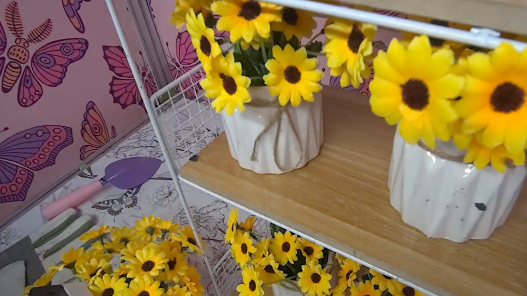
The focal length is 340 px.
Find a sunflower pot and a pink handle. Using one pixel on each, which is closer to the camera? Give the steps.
Sunflower pot: at (273, 135), depth ≈ 26.8 cm
Pink handle: at (77, 197), depth ≈ 61.5 cm
Compare the depths: 26.8 < 61.5
Closer to the camera: sunflower pot
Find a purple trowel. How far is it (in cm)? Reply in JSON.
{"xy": [130, 172], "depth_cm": 66.3}
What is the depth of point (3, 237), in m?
0.580
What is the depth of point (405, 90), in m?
0.130
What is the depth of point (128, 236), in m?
0.389
